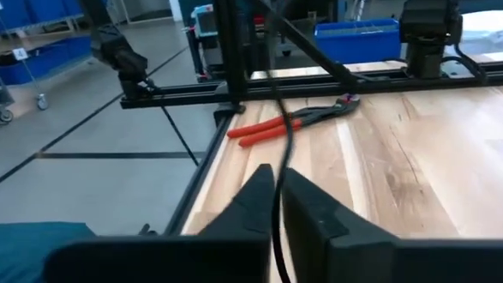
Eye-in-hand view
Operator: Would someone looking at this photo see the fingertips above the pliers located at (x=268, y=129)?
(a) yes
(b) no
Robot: b
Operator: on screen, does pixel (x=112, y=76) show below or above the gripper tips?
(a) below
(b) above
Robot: b
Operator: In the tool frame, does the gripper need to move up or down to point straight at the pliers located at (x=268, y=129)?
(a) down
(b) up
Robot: a
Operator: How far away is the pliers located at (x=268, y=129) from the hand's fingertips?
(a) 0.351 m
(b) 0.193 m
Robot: a
